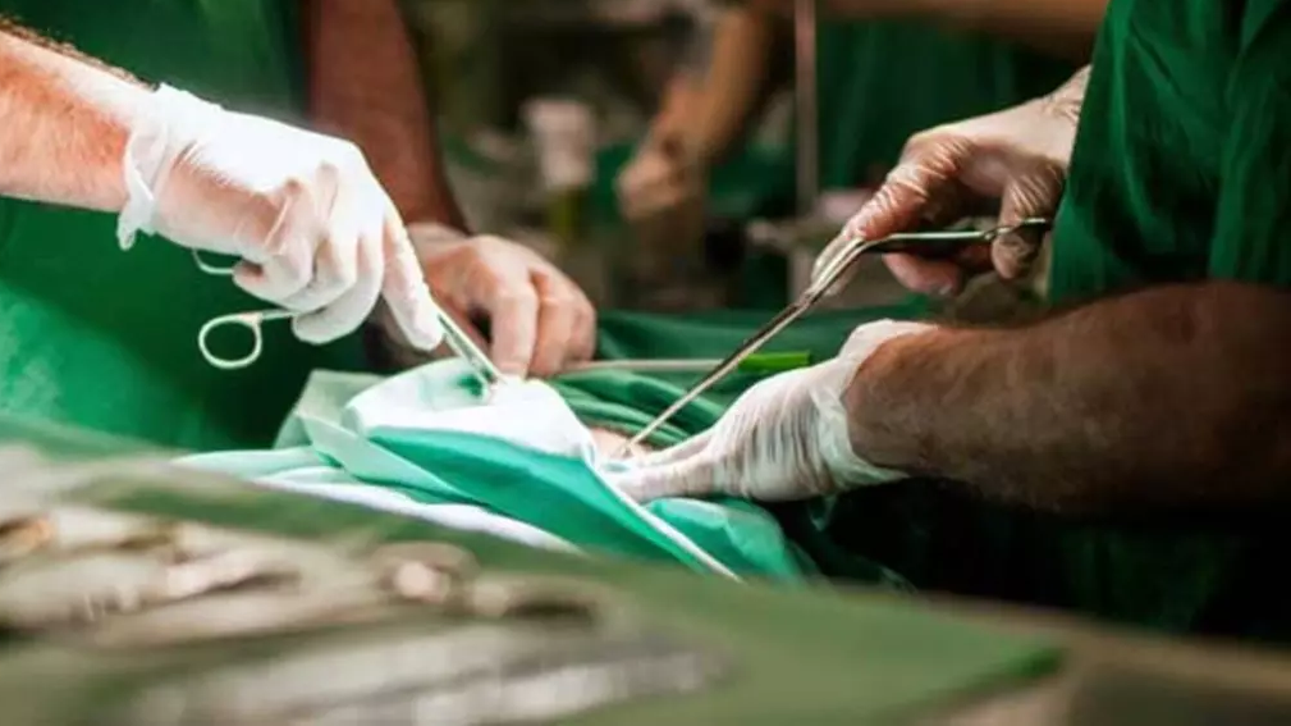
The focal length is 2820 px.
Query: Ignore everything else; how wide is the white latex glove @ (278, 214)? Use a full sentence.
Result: The breadth of the white latex glove @ (278, 214) is about 0.3 feet.
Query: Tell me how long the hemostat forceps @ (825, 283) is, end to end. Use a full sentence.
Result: End to end, the hemostat forceps @ (825, 283) spans about 0.8 feet.
